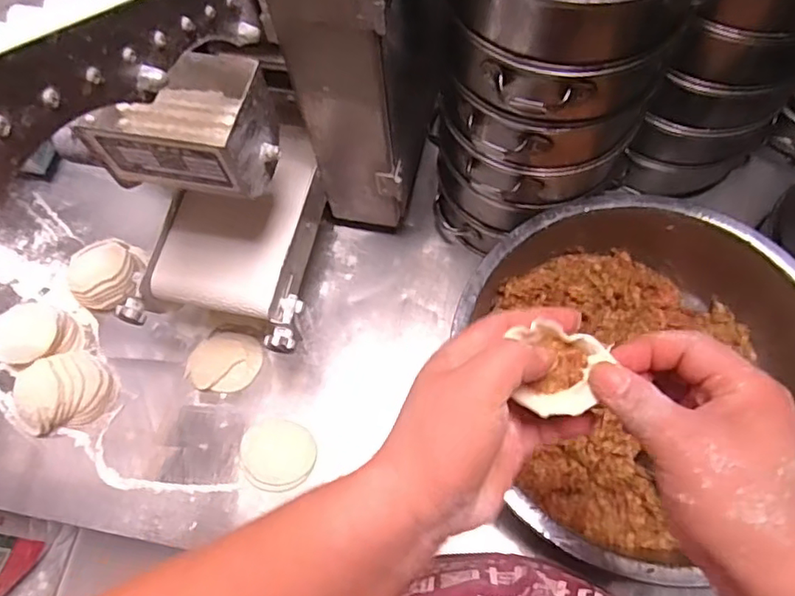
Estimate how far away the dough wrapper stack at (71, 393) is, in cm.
63.9
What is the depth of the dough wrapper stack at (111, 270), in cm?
69.7
